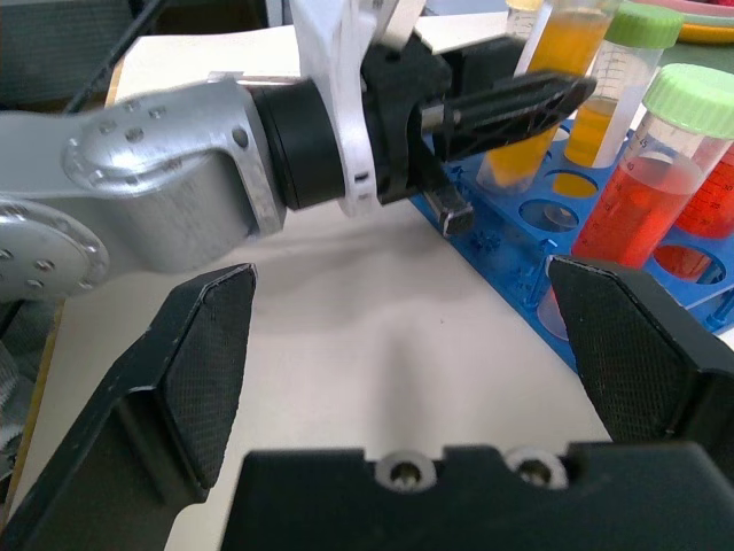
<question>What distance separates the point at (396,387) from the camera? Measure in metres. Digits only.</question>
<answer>0.193</answer>
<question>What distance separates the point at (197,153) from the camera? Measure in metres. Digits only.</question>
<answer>0.137</answer>
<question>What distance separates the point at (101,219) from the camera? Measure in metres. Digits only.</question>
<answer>0.139</answer>
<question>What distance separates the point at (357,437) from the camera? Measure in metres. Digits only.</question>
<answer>0.176</answer>
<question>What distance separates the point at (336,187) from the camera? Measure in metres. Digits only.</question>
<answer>0.167</answer>
